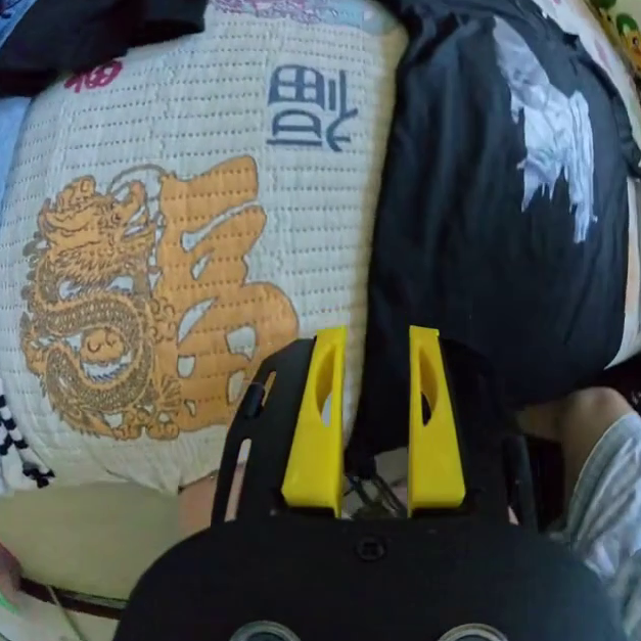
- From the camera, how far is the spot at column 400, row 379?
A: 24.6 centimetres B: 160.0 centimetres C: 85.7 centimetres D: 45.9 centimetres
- A
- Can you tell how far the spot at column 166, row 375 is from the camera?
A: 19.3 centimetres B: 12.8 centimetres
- A
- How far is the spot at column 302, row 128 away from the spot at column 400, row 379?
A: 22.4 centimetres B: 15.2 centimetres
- A
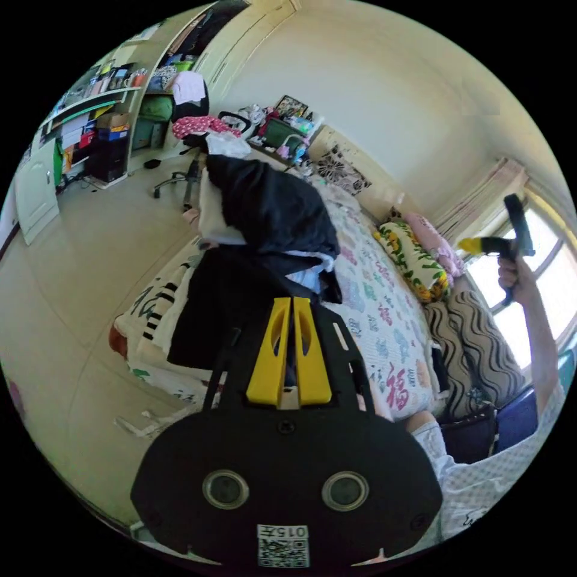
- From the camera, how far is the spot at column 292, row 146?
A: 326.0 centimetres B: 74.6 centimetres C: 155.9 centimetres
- C
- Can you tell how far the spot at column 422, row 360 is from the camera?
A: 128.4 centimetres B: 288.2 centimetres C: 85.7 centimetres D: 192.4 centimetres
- C
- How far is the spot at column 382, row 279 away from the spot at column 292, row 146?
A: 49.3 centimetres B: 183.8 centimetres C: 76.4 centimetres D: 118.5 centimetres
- B
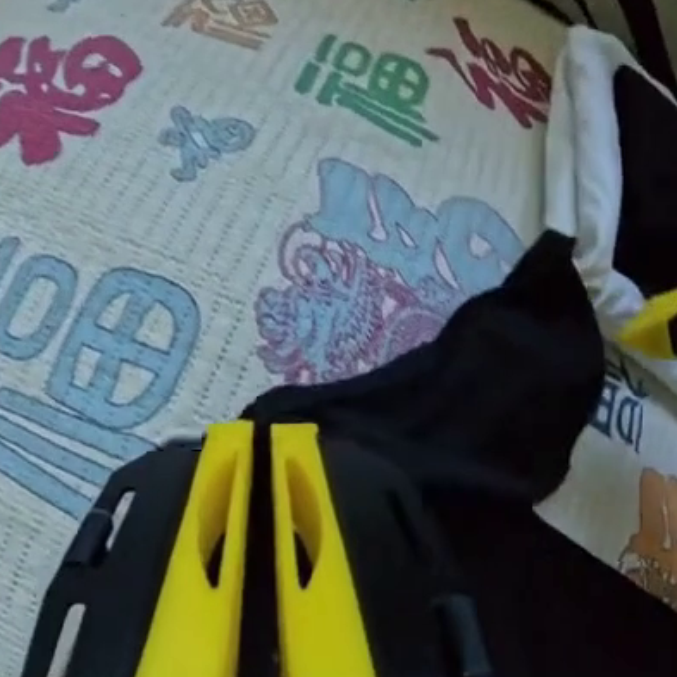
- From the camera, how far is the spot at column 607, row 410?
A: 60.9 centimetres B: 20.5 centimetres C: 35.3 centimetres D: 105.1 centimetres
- C
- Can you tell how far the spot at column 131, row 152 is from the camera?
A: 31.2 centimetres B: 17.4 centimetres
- A
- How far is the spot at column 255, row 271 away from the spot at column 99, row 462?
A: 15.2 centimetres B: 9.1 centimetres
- A
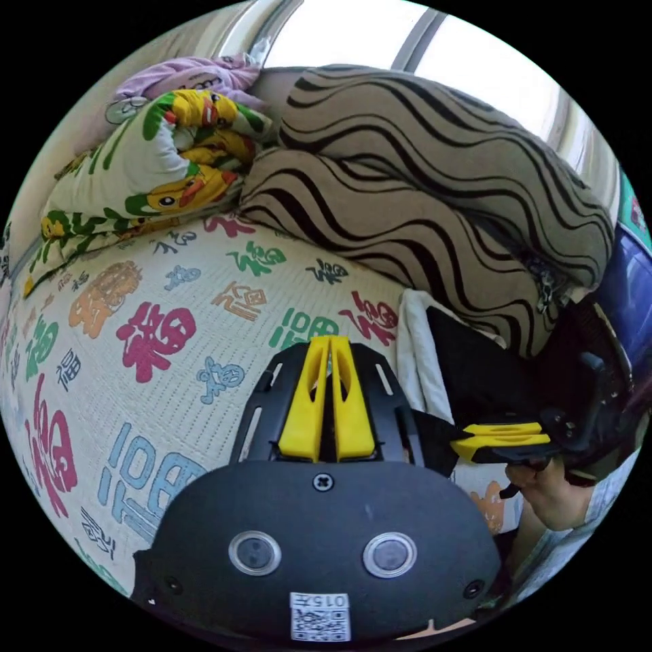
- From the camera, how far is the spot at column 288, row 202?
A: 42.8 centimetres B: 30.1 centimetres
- A
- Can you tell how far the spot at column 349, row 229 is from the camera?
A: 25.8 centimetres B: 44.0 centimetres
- B
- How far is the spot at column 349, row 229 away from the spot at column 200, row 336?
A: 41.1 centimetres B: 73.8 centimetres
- A
